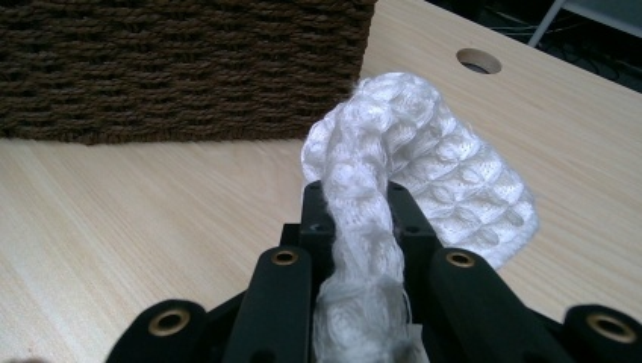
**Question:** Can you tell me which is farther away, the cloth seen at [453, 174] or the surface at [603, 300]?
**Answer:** the surface at [603, 300]

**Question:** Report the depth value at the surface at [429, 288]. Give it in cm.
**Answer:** ~6.7cm

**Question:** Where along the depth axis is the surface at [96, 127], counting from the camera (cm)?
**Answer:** ~21.8cm

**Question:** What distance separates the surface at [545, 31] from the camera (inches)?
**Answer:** ~68.2in

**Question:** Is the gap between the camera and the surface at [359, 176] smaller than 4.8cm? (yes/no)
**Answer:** no

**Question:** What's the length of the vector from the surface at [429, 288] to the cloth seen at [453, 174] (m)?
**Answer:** ~0.087m

